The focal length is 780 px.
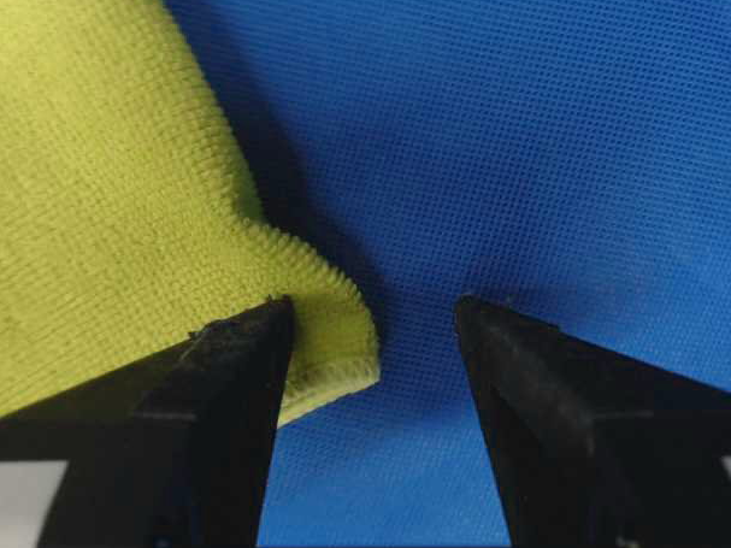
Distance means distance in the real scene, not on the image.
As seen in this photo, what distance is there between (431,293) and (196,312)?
54 millimetres

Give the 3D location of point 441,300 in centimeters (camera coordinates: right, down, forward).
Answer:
(1.7, 0.6, 17.9)

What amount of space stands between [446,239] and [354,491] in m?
0.064

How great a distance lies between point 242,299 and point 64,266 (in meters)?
0.038

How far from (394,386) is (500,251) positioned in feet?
0.130

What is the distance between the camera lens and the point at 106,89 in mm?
163

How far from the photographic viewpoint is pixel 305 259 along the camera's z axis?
0.175 m

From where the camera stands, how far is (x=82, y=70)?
16.6cm

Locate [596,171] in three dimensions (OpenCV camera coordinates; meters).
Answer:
(0.052, -0.023, 0.176)

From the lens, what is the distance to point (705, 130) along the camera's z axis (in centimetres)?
17.5

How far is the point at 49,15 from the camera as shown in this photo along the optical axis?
0.158 m

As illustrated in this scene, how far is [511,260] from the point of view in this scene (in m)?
0.178

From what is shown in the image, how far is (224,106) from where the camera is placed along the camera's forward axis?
17.0 cm

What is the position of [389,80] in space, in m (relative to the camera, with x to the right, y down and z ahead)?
(0.005, -0.042, 0.171)

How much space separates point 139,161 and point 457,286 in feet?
0.243

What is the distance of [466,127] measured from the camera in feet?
0.567

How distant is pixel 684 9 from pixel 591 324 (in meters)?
0.072

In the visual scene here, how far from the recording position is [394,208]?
175mm
